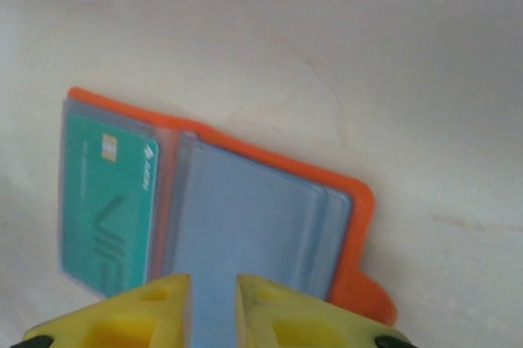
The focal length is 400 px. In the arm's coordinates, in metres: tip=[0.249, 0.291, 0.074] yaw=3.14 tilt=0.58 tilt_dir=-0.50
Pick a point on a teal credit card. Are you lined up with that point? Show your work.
Teal credit card: pixel (109, 176)
Where the gripper would land: (291, 218)
Gap right in the image ≈ -0.085 m
Gap up in the image ≈ 0.004 m
Image right, in the arm's axes = (cos(yaw), sin(yaw)) = (cos(3.14), sin(3.14)) = (-1.000, 0.002)
Image up, in the arm's axes = (-sin(yaw), cos(yaw)) = (-0.002, -1.000)
Move = gap right * image right + gap up * image up = -0.085 * (-1.000, 0.002) + 0.004 * (-0.002, -1.000) = (0.085, -0.004) m
Target = tip + move = (0.249, 0.291) + (0.085, -0.004) = (0.334, 0.287) m
Length of the move = sqrt(0.085^2 + (-0.004)^2) = 0.085 m
Lined up (within 0.02 m)? 0.085 >= 0.02, so no
